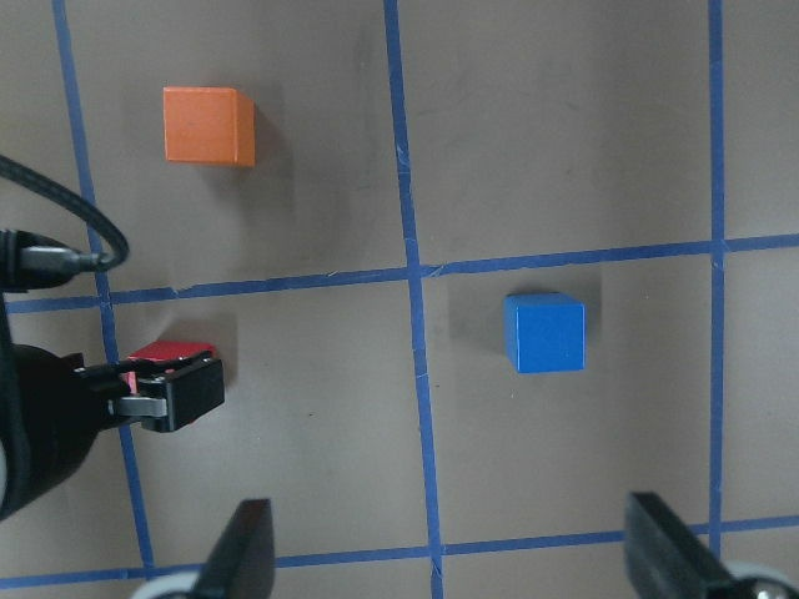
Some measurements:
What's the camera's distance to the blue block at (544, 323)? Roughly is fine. I'd estimate 41 cm.
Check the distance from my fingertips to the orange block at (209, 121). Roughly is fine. I'd put it at 32 cm.
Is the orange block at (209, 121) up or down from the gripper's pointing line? You'd move up.
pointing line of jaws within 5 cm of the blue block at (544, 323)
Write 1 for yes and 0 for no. 0
